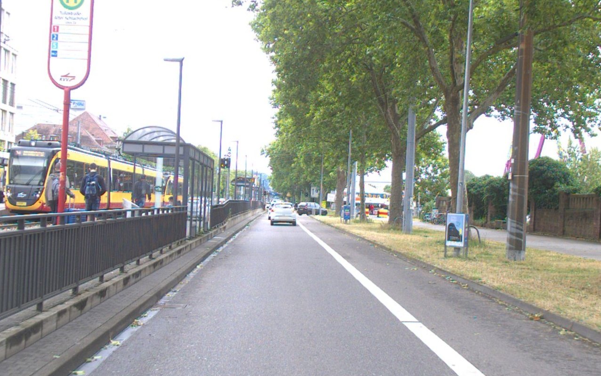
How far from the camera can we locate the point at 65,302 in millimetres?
8716

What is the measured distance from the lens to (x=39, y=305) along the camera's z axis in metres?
7.59

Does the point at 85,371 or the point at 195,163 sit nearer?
the point at 85,371

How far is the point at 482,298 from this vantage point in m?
12.9

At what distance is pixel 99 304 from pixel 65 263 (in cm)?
135

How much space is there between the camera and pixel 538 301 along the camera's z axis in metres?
11.4

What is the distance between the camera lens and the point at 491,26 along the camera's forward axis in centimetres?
2591

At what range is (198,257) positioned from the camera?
62.8ft

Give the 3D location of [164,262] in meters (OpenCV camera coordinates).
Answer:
(-2.77, 1.46, 15.51)

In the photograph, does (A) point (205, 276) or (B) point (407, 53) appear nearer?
(A) point (205, 276)

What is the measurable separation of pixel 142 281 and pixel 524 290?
6.47 meters

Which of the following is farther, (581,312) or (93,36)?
(581,312)

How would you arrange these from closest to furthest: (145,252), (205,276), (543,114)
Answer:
(145,252) → (205,276) → (543,114)

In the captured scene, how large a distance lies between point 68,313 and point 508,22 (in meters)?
19.9

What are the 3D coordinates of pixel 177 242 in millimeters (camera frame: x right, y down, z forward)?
(-3037, 1267, 18696)

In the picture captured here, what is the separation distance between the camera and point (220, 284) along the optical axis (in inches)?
570

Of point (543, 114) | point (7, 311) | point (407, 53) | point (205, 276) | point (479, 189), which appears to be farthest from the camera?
point (479, 189)

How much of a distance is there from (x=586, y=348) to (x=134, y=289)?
22.1 feet

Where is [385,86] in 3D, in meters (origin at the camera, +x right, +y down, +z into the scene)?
(4.66, -5.32, 42.00)

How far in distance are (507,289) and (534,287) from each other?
788 mm

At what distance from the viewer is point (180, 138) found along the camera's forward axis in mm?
21794

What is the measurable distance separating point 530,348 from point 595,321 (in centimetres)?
157

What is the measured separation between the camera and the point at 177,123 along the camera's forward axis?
19700mm
